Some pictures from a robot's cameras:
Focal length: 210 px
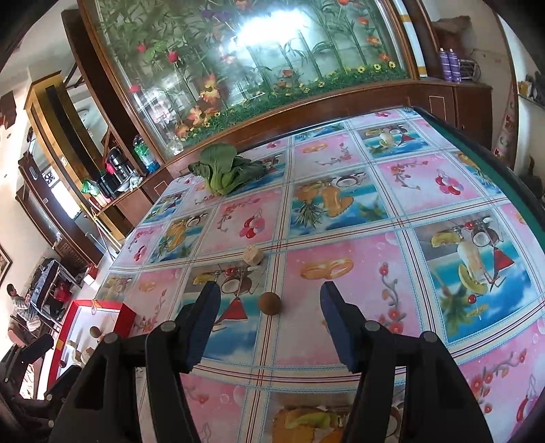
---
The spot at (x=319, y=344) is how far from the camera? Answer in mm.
150 mm
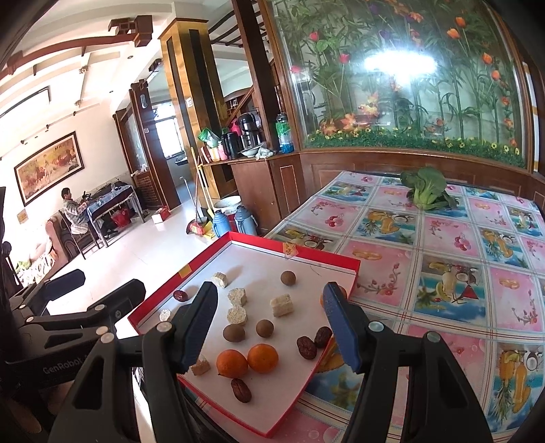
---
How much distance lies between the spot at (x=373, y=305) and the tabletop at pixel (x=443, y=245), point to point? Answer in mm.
201 mm
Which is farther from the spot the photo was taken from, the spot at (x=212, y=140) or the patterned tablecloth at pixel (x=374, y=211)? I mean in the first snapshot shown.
The spot at (x=212, y=140)
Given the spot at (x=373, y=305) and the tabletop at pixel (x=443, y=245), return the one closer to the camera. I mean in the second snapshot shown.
The spot at (x=373, y=305)
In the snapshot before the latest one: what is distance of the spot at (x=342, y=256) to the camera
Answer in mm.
202 mm
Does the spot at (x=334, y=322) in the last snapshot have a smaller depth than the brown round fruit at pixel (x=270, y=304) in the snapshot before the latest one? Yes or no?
Yes
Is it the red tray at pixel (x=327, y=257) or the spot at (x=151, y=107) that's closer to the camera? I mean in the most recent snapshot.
The red tray at pixel (x=327, y=257)
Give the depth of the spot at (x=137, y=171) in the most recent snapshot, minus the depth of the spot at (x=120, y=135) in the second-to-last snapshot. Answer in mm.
2461 mm
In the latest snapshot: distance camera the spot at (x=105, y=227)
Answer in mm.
2844 mm
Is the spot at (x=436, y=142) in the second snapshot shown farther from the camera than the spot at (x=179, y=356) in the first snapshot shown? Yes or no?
Yes
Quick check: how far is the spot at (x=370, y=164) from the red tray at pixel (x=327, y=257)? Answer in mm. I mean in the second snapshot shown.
1144 mm
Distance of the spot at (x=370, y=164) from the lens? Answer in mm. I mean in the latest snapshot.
1199 mm
